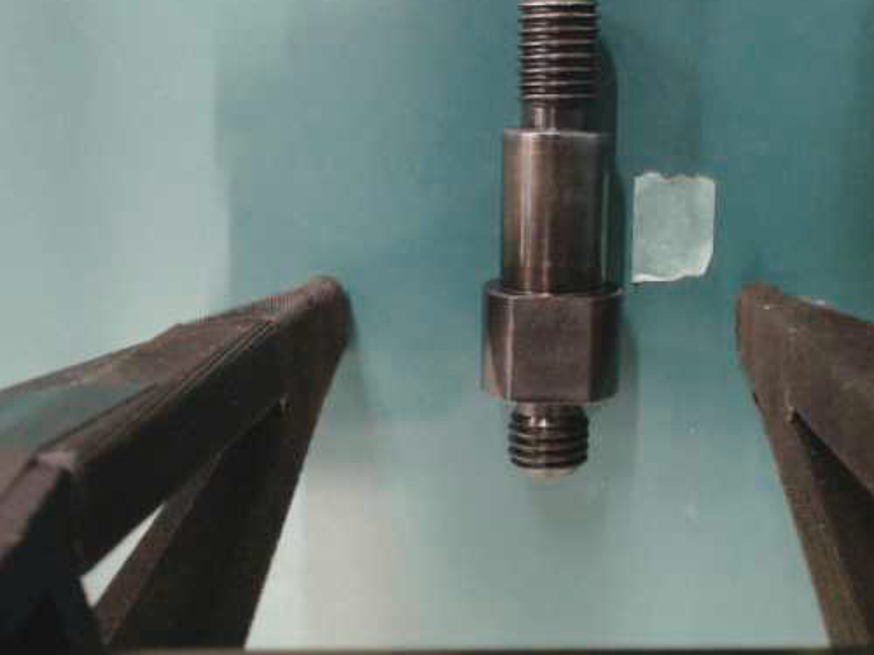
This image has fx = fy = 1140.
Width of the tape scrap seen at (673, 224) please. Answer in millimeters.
12 millimeters.
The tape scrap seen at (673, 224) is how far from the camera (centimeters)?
16.4 centimeters.
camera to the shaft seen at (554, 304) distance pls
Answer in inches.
5.9 inches.
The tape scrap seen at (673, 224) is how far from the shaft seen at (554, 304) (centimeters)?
2.5 centimeters.
